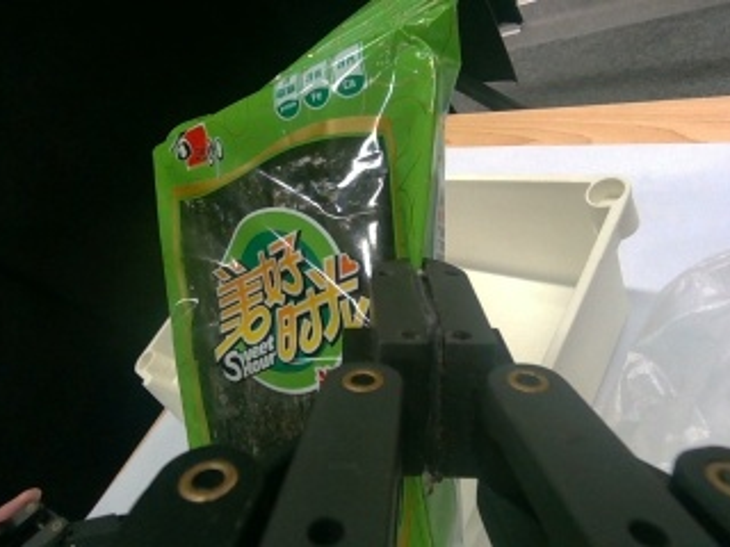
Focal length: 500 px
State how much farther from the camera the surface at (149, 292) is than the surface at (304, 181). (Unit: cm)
around 100.2 centimeters
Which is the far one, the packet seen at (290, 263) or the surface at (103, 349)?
the surface at (103, 349)
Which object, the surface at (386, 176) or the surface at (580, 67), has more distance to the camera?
the surface at (580, 67)
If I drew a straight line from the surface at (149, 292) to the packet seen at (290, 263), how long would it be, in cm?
around 110.8 centimeters
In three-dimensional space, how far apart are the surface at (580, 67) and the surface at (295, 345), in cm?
around 157.6 centimeters
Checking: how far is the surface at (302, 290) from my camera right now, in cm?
around 14.4 centimeters
